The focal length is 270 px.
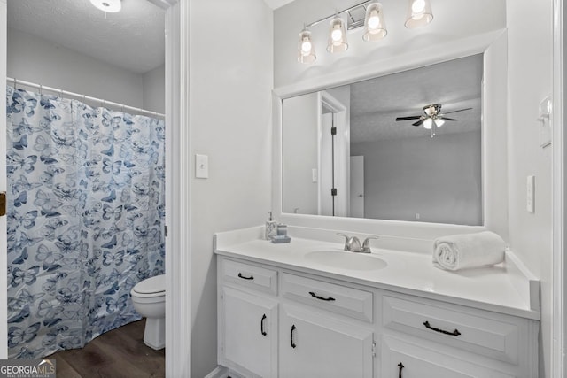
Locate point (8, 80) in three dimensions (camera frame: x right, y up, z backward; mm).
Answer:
(-1802, 714, -1793)

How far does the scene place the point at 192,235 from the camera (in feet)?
4.77

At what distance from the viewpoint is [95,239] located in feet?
7.35

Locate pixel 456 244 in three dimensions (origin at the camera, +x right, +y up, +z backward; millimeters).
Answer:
(715, -230, -1130)

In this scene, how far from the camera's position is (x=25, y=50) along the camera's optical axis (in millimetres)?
2332

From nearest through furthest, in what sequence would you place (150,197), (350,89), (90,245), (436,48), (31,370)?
(31,370), (436,48), (350,89), (90,245), (150,197)

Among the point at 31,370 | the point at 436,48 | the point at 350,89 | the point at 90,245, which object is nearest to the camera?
the point at 31,370

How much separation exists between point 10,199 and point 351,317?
220 centimetres

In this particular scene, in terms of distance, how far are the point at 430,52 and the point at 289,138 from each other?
99 cm

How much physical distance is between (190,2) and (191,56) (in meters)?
0.28

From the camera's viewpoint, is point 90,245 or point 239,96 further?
point 90,245

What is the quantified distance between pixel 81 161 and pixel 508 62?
2741 mm

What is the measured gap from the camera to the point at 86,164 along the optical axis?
2.14 m

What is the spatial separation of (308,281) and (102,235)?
75.7 inches

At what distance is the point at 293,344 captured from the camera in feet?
4.17

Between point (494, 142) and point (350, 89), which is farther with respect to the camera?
point (350, 89)

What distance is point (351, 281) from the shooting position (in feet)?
3.62

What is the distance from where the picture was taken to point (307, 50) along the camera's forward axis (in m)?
1.78

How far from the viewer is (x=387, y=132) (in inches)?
63.7

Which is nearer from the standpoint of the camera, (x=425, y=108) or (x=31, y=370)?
(x=31, y=370)

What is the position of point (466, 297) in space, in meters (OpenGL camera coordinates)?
(0.59, -0.35, -0.88)

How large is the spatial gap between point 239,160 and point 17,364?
4.40 ft

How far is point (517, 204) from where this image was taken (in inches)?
42.1
